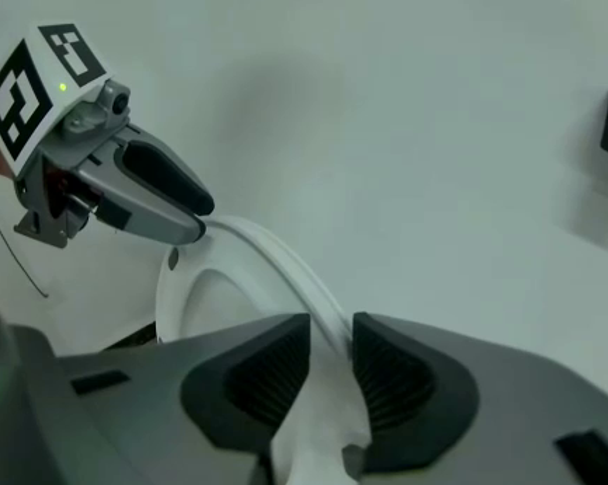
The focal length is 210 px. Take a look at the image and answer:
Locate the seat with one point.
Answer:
(280, 260)

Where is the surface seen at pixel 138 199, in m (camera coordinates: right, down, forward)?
(-0.107, -0.024, 0.117)

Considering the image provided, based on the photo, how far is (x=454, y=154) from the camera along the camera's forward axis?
248mm

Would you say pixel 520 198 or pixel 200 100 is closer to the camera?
pixel 520 198

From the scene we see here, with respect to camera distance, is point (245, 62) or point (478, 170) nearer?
point (478, 170)

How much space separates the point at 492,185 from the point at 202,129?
61.4cm

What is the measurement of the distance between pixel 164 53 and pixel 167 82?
0.104 meters

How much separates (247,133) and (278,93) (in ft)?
0.349

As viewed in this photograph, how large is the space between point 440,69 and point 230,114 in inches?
16.75

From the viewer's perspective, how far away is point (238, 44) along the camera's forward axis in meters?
0.365

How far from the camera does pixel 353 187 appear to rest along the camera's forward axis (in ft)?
1.084

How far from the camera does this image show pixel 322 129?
1.086ft

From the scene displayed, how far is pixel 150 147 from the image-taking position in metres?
0.160

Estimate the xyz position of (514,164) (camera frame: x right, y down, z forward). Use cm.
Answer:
(30.9, -10.4, 21.0)

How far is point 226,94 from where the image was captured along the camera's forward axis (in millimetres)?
407

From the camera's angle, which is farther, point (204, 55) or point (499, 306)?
point (204, 55)

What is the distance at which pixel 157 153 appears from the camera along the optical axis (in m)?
0.165

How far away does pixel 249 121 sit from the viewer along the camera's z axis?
396 millimetres
